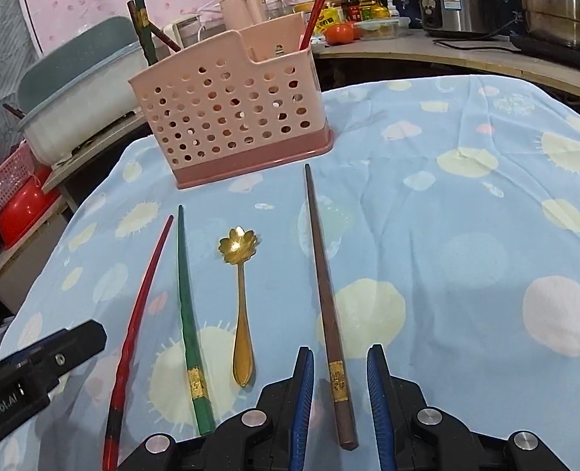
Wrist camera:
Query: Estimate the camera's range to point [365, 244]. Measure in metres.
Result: Roughly 0.192 m.
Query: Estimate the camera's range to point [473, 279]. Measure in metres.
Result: Roughly 0.146 m.
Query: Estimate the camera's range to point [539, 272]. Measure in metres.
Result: Roughly 0.131 m.
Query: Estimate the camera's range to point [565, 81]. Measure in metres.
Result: Roughly 0.328 m.
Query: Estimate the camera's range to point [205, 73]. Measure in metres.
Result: Roughly 0.266 m.
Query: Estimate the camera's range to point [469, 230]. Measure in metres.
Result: Roughly 0.171 m.
